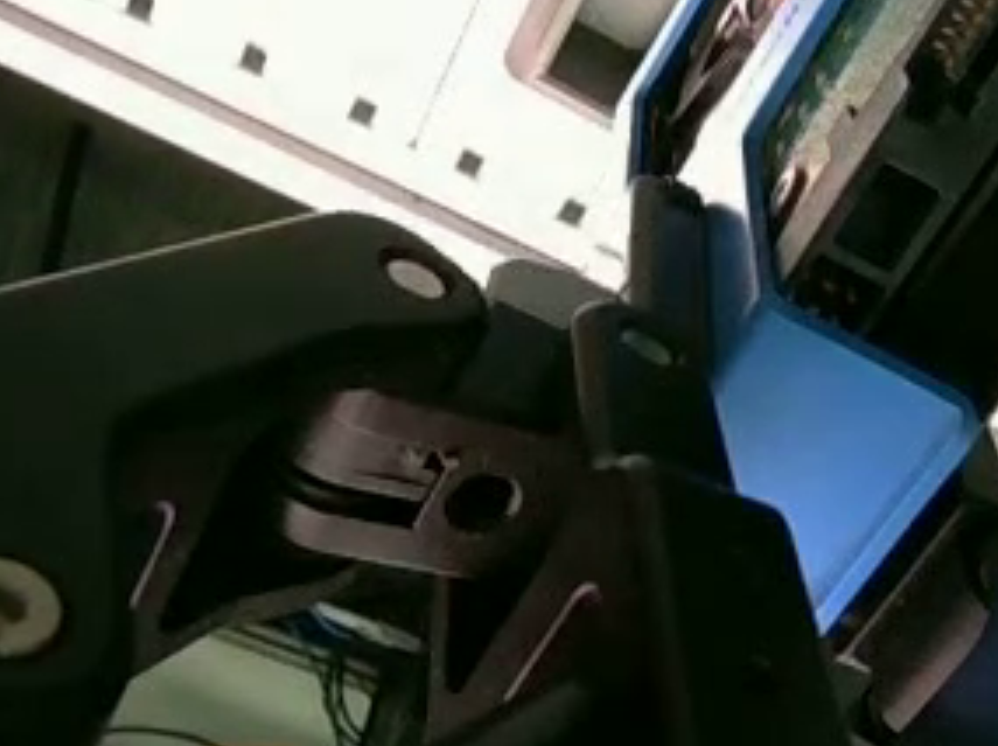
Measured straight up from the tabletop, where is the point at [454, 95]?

Its height is 0.000 m.

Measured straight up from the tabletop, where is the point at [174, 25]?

Its height is 0.000 m.

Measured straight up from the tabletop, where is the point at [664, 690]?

Its height is 0.403 m.

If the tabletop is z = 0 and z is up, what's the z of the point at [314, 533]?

Its height is 0.378 m.

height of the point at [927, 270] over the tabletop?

It's 0.343 m up.

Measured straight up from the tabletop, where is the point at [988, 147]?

Its height is 0.341 m.

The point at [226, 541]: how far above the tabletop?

Its height is 0.381 m.

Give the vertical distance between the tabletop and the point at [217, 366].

It's 0.385 m up.

